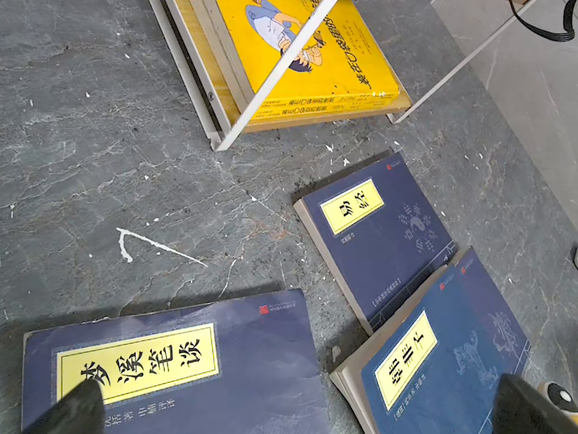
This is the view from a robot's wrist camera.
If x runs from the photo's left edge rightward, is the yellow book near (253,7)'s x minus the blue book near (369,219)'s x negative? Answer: Yes.
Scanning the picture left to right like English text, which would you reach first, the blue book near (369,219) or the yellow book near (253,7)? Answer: The yellow book.
